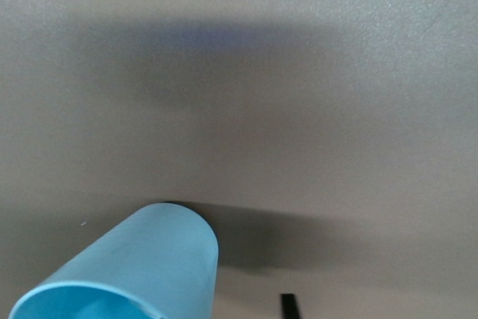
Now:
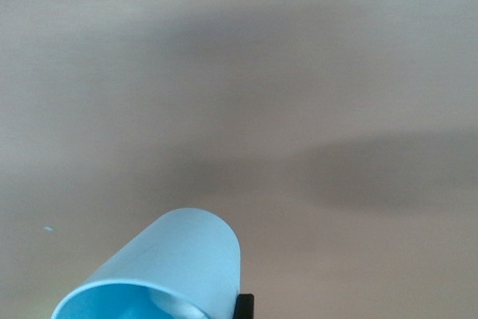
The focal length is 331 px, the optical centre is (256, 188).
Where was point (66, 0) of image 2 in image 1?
out of view
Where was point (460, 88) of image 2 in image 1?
[4, 146]
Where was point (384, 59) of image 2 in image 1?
out of view
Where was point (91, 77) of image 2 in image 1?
out of view
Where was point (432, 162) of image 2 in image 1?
[9, 229]
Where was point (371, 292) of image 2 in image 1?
out of view
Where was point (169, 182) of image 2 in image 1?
out of view
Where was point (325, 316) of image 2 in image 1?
out of view
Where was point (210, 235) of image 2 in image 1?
moved
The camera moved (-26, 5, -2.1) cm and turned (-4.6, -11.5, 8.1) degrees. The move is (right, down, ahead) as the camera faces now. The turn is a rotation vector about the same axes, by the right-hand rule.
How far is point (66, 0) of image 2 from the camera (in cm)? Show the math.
Same point in image 1: out of view, so can't triangulate
Estimated depth: about 26.8 cm
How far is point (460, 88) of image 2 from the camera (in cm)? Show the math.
Same point in image 1: (4, 146)
Lens distortion: small
Without the rotation = (4, 146) rotated by (4.6, 11.5, -8.1) degrees = (90, 153)
Shift in x = 90 - 460 = -370 px
Pixels from centre = 90 - 256 = -166 px
Depth = (focal length * move right - pixels from centre * move ahead) / shift = (331 * (-26) - (-166) * (-2.1)) / (-370) = (-8606 - 348.6) / (-370) = -8954.6 / (-370) = 24.2 cm
